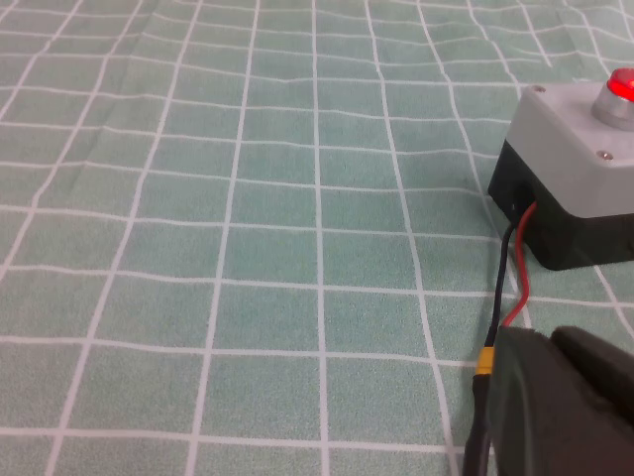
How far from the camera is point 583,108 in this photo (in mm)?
296

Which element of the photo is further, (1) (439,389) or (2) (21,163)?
(2) (21,163)

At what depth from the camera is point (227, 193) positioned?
1.099ft

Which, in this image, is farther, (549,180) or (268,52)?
(268,52)

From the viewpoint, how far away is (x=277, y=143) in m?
0.375

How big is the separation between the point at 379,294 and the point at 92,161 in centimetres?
18.5

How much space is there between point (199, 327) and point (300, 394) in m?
0.055

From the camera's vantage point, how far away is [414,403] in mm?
243

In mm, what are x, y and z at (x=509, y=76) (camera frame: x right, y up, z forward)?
(150, 127, 455)

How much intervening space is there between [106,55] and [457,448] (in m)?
0.365

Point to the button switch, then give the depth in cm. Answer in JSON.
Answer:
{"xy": [621, 88], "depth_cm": 27.9}

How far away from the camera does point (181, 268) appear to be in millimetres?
290

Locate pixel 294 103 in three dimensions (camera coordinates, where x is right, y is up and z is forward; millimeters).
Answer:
(-11, 98, 412)

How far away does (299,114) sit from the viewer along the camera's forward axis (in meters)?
0.402

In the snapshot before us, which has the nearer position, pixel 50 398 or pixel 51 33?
pixel 50 398

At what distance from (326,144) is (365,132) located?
0.098 feet

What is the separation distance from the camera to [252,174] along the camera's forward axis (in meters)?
0.350

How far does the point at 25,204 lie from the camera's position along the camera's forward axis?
317 millimetres
